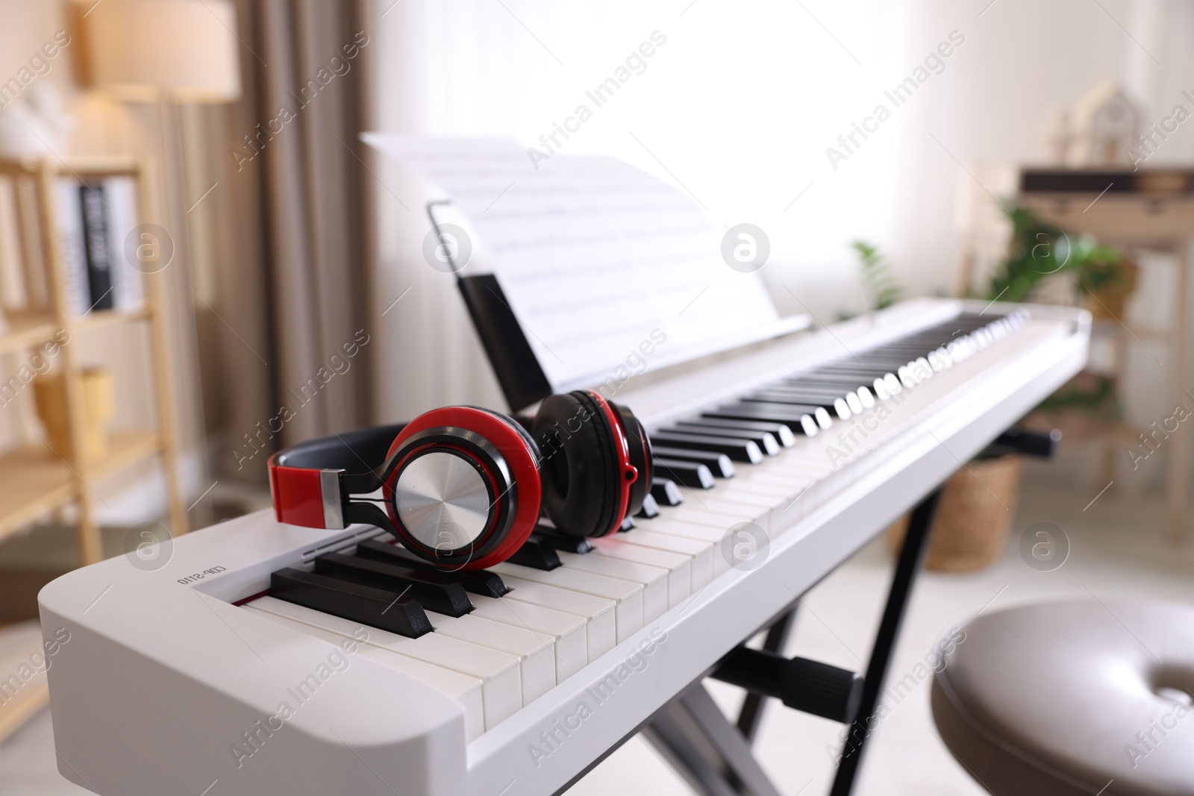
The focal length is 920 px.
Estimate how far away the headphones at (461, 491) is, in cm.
59.6
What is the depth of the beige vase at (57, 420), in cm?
225.0
